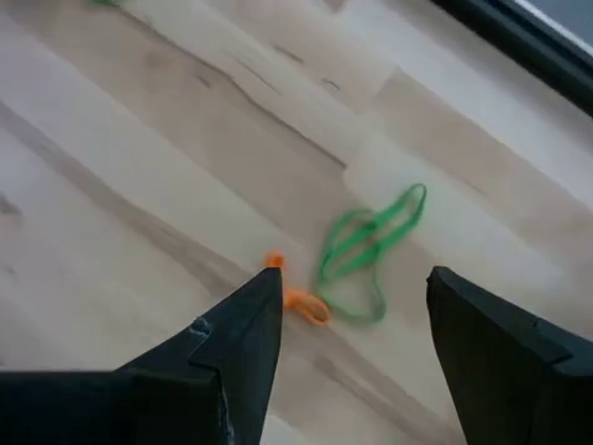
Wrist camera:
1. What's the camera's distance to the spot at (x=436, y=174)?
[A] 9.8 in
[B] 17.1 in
A
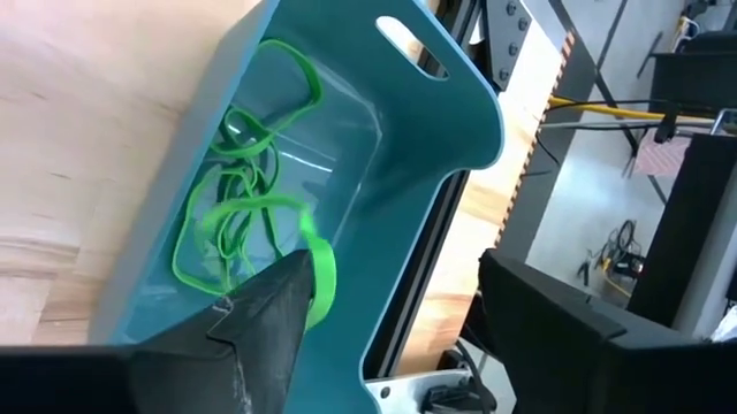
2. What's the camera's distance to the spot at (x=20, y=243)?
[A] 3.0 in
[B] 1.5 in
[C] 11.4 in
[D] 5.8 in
D
